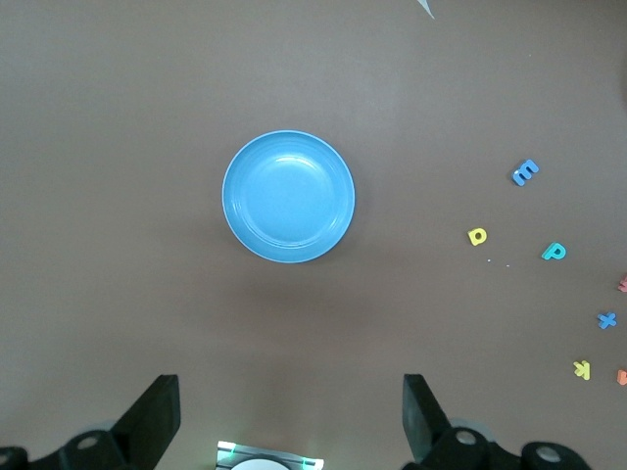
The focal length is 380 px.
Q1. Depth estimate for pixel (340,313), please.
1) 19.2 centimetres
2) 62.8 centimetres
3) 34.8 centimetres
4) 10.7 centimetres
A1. 2

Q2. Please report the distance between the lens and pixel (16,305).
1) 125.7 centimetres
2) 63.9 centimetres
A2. 2

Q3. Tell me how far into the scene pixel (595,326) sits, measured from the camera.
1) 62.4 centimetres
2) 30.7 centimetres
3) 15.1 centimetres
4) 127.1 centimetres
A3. 1

